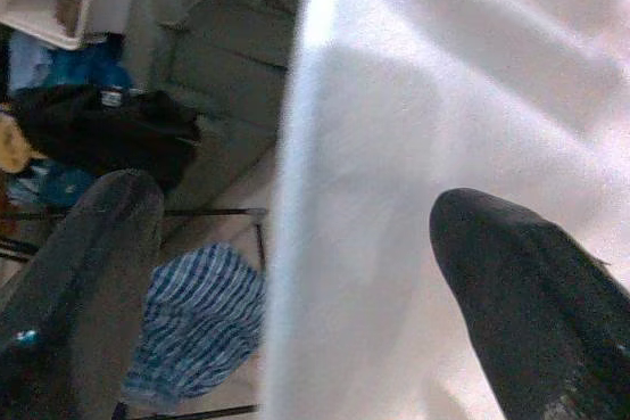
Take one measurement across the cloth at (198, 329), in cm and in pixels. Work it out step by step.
Physical size ≈ 25.7 cm
Opposite edges: (181, 399), (221, 243)
Apparent size = √((221 − 181)² + (399 − 243)²) = 161 px
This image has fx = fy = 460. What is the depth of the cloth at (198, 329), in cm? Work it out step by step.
Depth = focal length × physical size ÷ apparent size = 460 × 25.7 ÷ 161 = 73.4 cm
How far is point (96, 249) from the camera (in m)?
0.07
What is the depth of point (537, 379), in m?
0.07
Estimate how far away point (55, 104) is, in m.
0.83
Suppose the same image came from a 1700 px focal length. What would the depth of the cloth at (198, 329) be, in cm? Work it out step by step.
Depth = focal length × physical size ÷ apparent size = 1700 × 25.7 ÷ 161 = 271.4 cm
